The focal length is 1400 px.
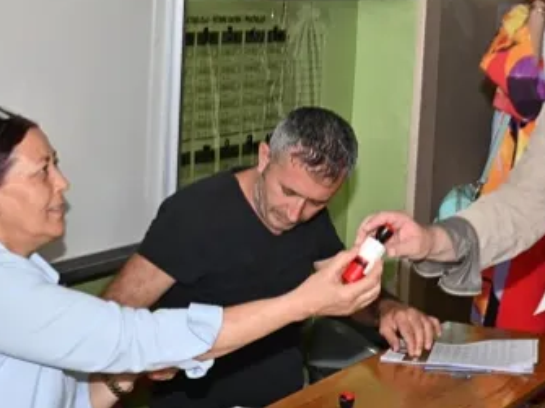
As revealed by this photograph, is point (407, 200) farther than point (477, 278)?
Yes

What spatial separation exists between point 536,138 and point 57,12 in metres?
1.18

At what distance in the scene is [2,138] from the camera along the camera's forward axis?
8.87 ft

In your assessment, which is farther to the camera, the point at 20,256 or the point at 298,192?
the point at 298,192

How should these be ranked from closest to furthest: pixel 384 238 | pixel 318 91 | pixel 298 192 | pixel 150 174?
pixel 384 238
pixel 298 192
pixel 150 174
pixel 318 91

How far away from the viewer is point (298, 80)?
4.44m

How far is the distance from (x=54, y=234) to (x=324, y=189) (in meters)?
0.73

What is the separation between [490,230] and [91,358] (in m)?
0.88

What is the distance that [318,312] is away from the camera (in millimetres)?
2541

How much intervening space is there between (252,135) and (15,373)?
1.73 m

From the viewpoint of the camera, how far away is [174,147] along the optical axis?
386 cm

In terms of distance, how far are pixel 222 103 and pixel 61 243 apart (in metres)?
0.78

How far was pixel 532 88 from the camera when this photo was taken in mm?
4205

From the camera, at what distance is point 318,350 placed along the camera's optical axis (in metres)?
4.08

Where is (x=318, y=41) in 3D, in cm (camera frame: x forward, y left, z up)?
(453, -15, 53)

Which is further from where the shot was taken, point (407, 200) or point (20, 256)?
point (407, 200)

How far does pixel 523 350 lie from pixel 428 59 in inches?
61.6

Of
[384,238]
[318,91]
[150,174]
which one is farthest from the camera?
[318,91]

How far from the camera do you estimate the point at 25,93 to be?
10.7 feet

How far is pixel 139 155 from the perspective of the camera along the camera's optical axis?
376 centimetres

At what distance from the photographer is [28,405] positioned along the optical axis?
270 centimetres

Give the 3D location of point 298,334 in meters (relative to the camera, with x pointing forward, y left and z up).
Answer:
(3.60, -0.07, -0.33)

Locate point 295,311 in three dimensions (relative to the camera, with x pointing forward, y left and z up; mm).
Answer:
(2544, -41, -195)
